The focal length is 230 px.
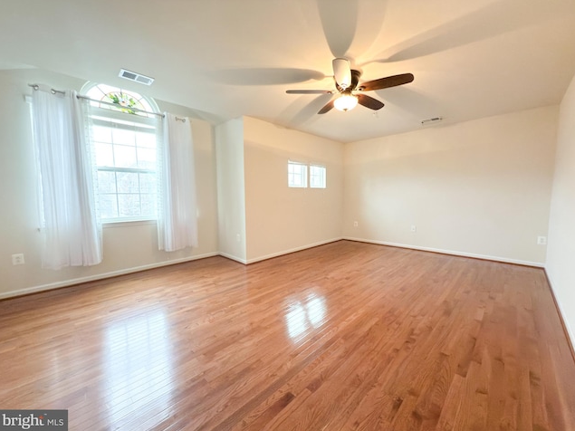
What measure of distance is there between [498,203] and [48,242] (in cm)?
652

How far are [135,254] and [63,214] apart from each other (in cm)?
104

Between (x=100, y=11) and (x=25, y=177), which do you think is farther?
(x=25, y=177)

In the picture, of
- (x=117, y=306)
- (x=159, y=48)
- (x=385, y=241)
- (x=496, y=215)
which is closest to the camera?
(x=159, y=48)

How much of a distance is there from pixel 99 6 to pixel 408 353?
11.0 feet

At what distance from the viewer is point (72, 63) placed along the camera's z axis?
7.45 ft

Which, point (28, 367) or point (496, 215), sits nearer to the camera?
point (28, 367)

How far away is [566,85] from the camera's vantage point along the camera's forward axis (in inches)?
107

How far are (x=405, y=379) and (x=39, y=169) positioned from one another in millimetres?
4170

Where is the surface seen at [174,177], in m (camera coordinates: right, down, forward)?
(-1.84, -0.61, 3.72)

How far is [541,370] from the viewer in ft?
5.09

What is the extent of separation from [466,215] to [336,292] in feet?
10.2

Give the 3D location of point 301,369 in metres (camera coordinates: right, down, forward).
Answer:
(0.10, 1.06, 1.57)

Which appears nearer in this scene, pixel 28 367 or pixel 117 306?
pixel 28 367

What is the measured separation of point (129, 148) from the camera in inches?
136

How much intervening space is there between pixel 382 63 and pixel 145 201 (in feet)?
12.2

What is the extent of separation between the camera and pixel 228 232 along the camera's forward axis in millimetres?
4298

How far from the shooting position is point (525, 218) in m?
3.63

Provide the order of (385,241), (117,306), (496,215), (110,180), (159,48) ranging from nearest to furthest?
(159,48)
(117,306)
(110,180)
(496,215)
(385,241)

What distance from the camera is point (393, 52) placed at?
209cm

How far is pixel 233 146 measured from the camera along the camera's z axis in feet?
13.0

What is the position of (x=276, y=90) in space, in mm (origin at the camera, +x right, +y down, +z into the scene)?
(-137, -1571, 2866)

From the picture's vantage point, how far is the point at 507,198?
3.76 meters
